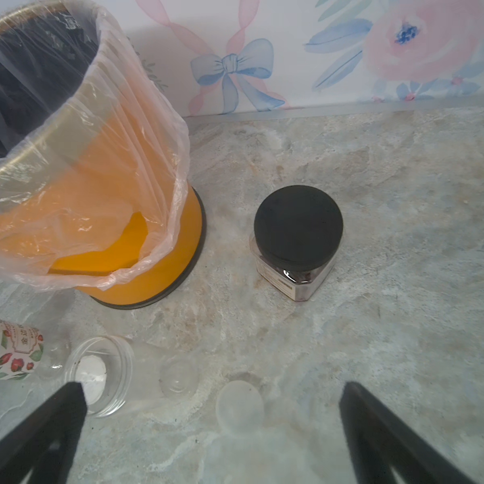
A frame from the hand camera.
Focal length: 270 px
Sharing only one half of the picture, right or left, which half would mostly leave out the orange bin seen at (118, 200)?
Answer: right
If you swept your gaze across the photo from one side edge to the other, which edge, right or left, should you start from to reach the orange bin seen at (118, 200) as early as possible?
Answer: left
